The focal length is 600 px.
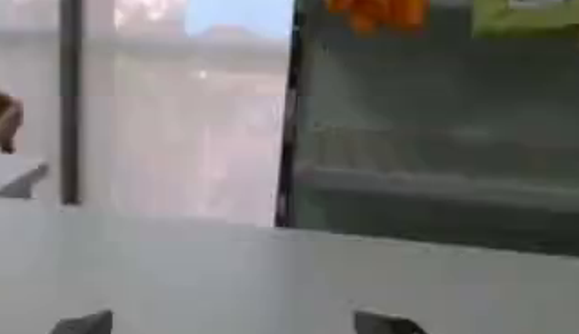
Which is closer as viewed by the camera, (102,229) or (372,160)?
(102,229)

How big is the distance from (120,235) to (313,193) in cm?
102.2

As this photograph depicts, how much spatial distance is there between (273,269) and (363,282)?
0.084m

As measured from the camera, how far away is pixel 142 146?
6.068 ft

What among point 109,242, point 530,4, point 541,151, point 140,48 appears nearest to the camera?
point 109,242

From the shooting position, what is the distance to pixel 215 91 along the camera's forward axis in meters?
1.795

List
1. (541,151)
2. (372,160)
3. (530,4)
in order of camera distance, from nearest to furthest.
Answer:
(530,4)
(372,160)
(541,151)

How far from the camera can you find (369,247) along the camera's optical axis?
0.651 metres

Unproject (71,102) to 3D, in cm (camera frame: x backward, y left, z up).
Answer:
(-181.3, 68.7, 20.4)

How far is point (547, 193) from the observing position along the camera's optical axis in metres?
1.215

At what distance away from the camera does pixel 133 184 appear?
73.94 inches

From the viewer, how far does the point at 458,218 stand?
1608 mm

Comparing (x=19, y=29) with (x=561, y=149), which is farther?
(x=19, y=29)

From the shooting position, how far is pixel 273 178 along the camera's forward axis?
1835 millimetres

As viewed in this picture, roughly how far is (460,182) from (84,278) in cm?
87.5

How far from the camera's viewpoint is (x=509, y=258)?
0.665 metres

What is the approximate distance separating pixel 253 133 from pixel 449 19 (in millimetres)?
628

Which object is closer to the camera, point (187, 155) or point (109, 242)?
point (109, 242)

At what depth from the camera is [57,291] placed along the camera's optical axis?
476 mm

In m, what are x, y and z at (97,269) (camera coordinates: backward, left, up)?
(-0.526, 0.176, -0.094)

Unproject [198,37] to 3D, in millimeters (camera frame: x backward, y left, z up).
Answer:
(-1764, 273, 385)

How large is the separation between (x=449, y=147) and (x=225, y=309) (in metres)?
1.098

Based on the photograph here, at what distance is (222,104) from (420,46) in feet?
1.948
